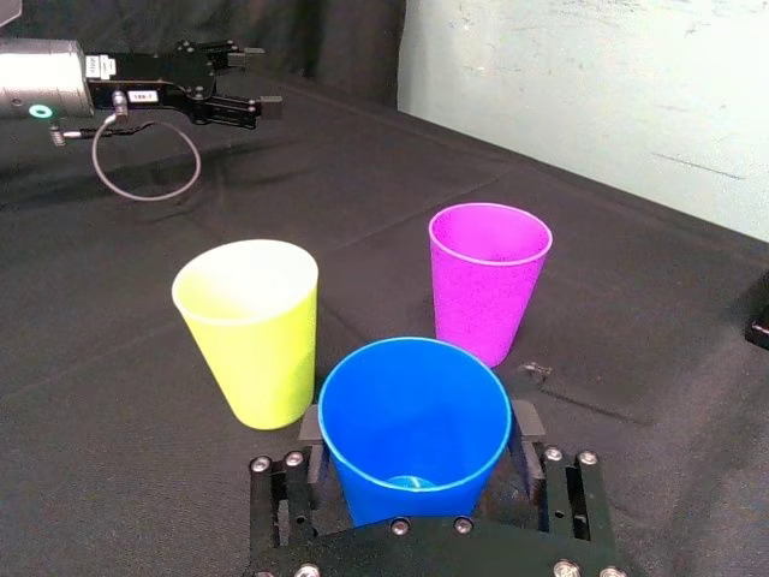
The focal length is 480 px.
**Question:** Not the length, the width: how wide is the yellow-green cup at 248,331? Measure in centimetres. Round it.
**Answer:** Close to 5 centimetres.

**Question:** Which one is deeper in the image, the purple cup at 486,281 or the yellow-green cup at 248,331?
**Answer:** The purple cup sits farther back.

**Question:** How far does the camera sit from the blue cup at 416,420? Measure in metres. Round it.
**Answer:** I'd estimate 0.19 metres.

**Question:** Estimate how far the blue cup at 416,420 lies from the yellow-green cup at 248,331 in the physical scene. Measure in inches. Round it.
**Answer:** It comes to 3 inches.

